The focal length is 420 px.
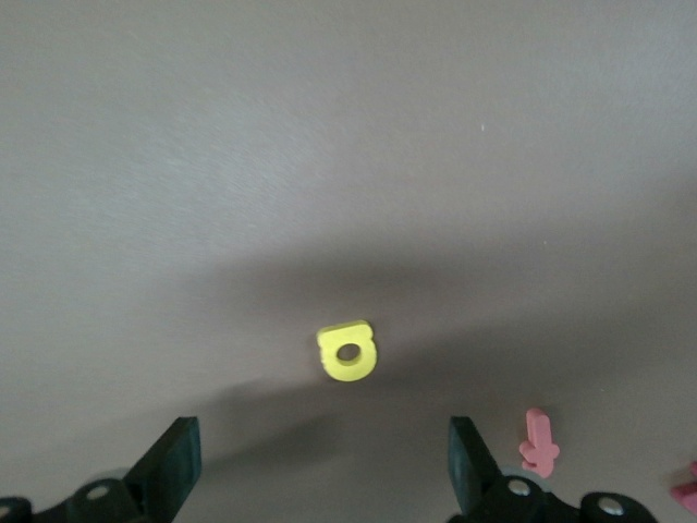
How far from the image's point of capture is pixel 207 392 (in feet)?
0.62

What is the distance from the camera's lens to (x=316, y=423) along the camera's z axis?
0.20 metres

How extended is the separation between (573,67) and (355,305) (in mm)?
149

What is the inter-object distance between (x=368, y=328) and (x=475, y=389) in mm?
64

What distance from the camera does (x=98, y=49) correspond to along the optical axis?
0.560ft

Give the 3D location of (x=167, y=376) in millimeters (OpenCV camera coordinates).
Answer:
(-82, 49, 187)

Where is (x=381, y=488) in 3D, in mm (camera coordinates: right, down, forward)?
(15, 108, 205)

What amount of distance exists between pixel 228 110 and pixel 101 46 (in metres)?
0.06

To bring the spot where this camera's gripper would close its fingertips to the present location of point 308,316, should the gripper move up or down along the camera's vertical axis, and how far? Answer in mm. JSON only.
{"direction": "up", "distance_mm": 39}

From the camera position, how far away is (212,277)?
0.18 m

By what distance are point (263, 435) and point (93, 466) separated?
2.99 inches

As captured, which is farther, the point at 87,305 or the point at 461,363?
the point at 461,363

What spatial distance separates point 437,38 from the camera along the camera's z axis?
7.29 inches

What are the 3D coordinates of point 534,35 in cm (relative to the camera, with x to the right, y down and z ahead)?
(8.3, -10.5, 19.0)

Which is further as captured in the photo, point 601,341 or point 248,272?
point 601,341

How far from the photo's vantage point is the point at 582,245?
204mm

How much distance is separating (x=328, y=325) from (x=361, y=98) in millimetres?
102

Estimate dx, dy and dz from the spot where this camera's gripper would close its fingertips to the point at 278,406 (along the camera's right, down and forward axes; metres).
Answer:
(-0.024, 0.003, 0.030)

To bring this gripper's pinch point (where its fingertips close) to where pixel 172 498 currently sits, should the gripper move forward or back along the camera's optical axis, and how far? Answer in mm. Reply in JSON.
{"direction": "back", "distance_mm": 37}

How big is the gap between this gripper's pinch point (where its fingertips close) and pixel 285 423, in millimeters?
39

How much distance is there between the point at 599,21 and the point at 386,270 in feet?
0.50

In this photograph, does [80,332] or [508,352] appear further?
[508,352]

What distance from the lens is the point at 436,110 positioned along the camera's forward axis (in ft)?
0.62

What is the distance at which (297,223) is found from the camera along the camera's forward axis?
0.19 meters

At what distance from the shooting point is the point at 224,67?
177mm
